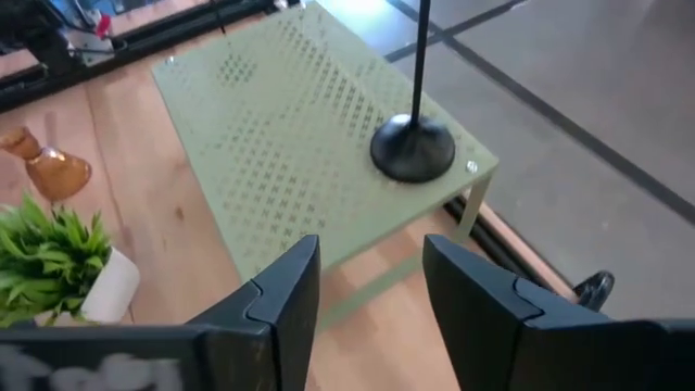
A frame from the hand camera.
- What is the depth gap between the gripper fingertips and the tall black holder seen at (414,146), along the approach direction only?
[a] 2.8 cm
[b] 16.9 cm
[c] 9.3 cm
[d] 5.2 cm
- [b]
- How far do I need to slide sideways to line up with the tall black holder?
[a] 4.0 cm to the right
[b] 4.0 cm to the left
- [a]
